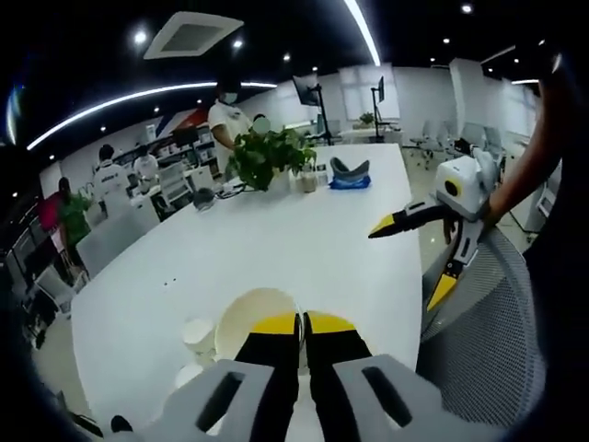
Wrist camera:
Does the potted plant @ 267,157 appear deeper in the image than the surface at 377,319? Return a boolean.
true
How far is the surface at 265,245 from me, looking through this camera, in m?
roughly 0.545 meters
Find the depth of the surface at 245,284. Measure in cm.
roughly 42.1 centimeters
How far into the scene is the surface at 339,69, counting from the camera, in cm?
roughly 424.5 centimeters
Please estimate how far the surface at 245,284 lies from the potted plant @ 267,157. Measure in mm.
roughly 496 millimeters
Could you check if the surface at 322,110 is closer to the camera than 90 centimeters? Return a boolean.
false
